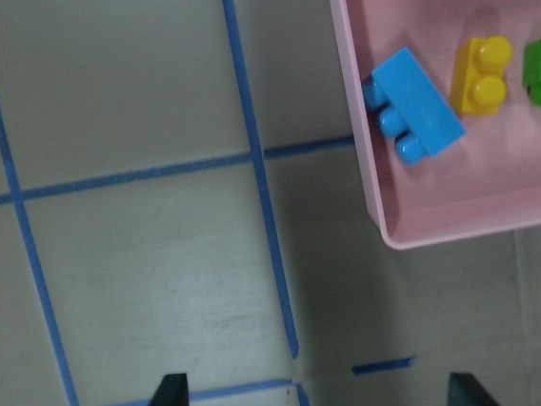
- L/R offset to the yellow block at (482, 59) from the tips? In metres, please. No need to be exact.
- I'd say 0.15 m right.
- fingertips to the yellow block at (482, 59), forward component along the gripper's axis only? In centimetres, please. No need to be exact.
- Estimated 24 cm.
